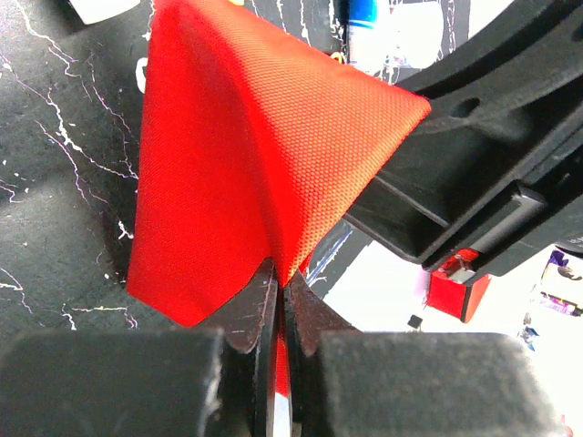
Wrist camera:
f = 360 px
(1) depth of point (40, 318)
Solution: 8.1 in
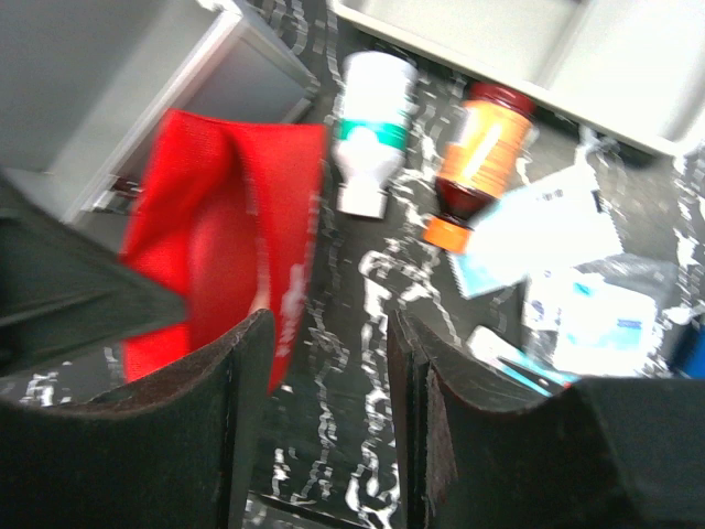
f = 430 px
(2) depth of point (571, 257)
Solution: 10.8 in
